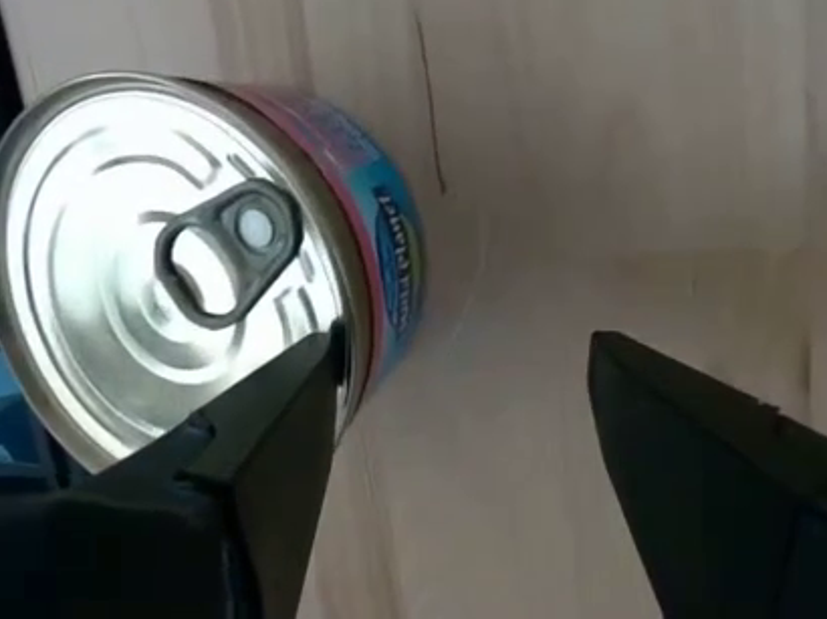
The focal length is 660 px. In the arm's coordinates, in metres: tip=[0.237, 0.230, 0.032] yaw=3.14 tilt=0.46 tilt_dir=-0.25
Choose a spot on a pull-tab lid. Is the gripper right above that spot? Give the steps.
Pull-tab lid: at (172, 277)
Spot straight below the gripper: (524, 310)
Error right in the image ≈ -0.047 m
Error up in the image ≈ 0.014 m
Image right, in the arm's axes = (cos(yaw), sin(yaw)) = (cos(3.14), sin(3.14)) = (-1.000, 0.002)
Image up, in the arm's axes = (-sin(yaw), cos(yaw)) = (-0.002, -1.000)
Move = error right × image right + error up × image up = -0.047 × (-1.000, 0.002) + 0.014 × (-0.002, -1.000) = (0.047, -0.014) m
Target = tip + move = (0.237, 0.230) + (0.047, -0.014) = (0.284, 0.216) m
Distance to move = √(0.047² + (-0.014)²) = 0.049 m
Lined up (within 0.02 m)? 0.049 ≥ 0.02, so no
